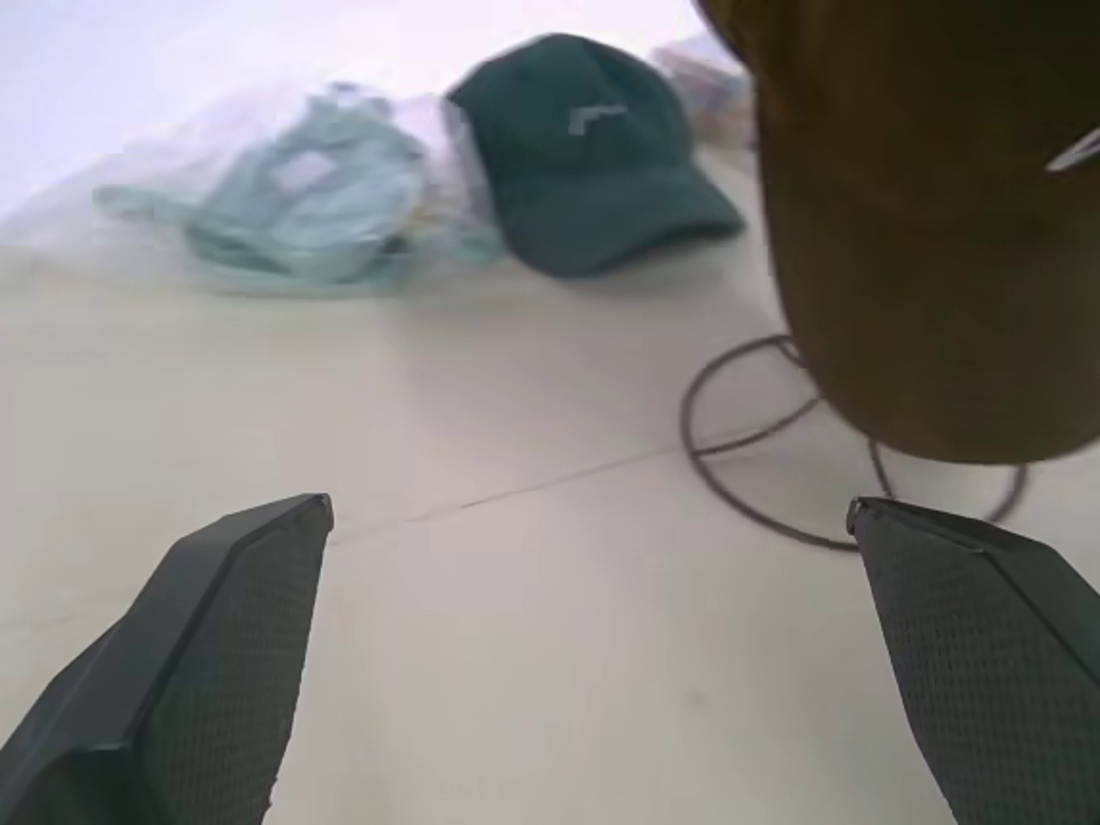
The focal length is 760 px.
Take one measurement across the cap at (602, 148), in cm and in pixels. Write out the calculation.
Physical size ≈ 15.0 cm
Opposite edges: (491, 192), (684, 117)
Size in the image = √((684 - 491)² + (192 - 117)²) = 207 px
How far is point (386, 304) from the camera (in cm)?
48.0
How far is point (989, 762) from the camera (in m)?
0.072
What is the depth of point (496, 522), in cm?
34.3
